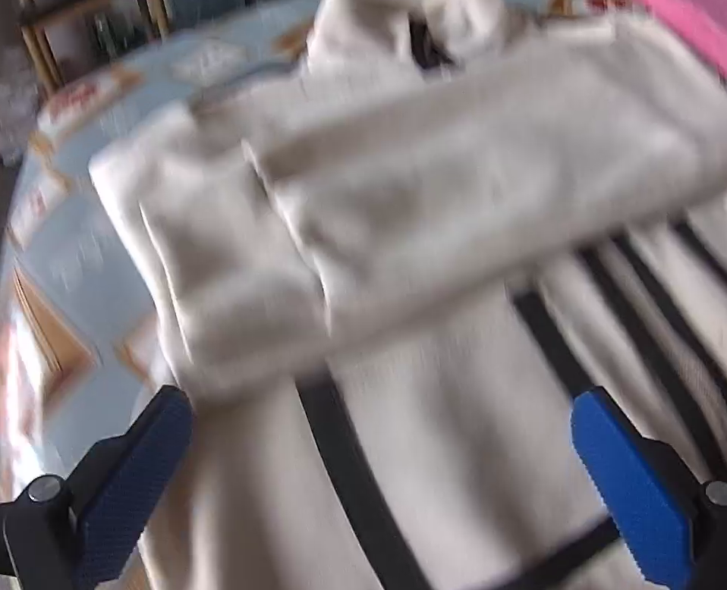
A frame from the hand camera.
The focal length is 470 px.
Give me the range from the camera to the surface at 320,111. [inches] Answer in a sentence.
The surface at 320,111 is at a depth of 11.8 in.

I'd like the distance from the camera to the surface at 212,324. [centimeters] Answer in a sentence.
The surface at 212,324 is at a depth of 19.0 cm.

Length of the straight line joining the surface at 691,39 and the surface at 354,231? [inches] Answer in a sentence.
The surface at 354,231 lies at a distance from the surface at 691,39 of about 19.2 in.

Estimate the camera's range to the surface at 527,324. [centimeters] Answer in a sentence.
The depth of the surface at 527,324 is 20.7 cm.

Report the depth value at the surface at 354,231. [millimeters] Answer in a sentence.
The surface at 354,231 sits 229 mm from the camera.

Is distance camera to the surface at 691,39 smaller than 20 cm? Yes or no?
No.

